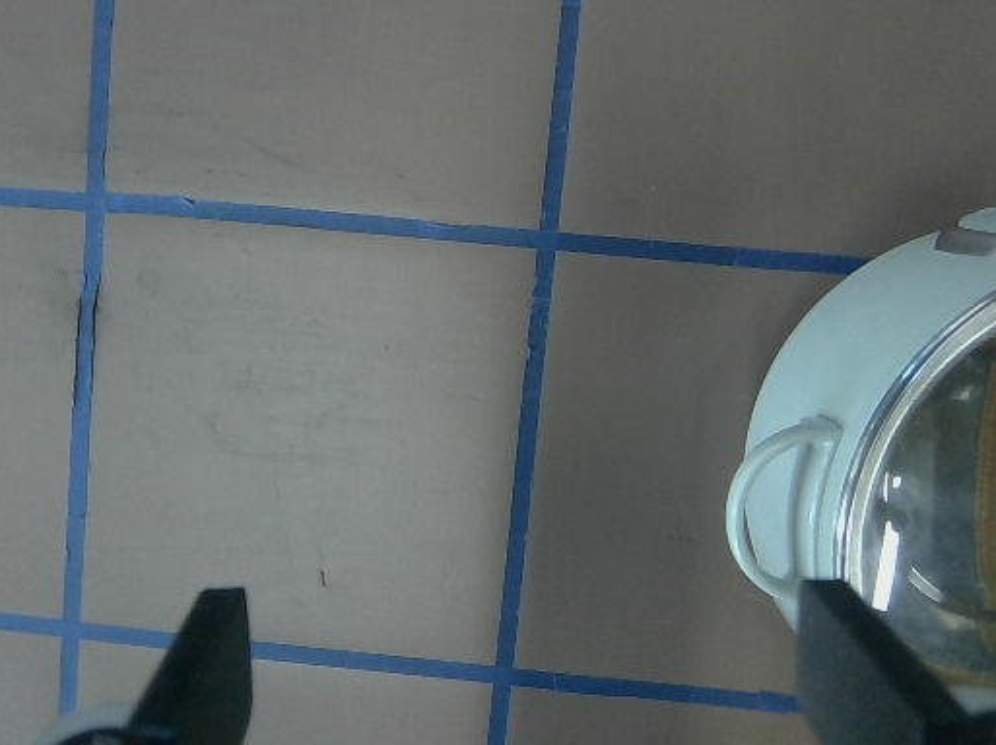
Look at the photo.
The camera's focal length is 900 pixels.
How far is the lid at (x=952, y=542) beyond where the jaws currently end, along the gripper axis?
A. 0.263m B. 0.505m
A. 0.263m
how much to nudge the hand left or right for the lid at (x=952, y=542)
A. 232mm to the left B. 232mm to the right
B. 232mm to the right
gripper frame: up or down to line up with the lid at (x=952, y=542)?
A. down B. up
A. down
